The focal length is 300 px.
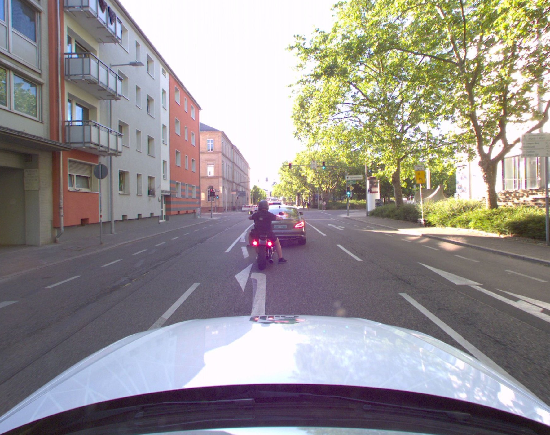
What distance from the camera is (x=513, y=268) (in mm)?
7121

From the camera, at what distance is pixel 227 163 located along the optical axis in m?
57.0

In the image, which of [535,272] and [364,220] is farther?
[364,220]

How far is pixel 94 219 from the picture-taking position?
14014mm

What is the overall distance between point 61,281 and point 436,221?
54.4 ft

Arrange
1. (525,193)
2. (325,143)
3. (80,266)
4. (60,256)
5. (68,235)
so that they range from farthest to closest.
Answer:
(325,143)
(525,193)
(68,235)
(60,256)
(80,266)

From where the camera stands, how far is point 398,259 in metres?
8.05

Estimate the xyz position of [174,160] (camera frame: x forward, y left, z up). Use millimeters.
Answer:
(25140, 8565, 4805)

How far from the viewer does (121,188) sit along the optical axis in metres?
17.3

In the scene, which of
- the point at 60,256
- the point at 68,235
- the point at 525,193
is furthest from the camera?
the point at 525,193

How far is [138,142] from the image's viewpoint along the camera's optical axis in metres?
18.9

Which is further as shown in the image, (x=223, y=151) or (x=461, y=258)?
(x=223, y=151)

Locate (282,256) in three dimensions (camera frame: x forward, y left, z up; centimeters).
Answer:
(777, -18, -97)

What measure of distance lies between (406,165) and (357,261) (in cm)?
1906

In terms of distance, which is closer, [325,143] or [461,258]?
[461,258]

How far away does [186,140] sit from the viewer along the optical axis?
2878cm

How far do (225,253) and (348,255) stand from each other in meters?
3.66

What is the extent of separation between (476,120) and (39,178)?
18.0 m

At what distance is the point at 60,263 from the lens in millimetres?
8708

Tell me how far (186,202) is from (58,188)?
16.8 m

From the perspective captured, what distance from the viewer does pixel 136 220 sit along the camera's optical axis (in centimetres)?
1871

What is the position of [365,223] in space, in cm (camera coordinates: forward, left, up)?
(2213, -656, -38)

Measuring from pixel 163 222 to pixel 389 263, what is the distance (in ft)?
63.2
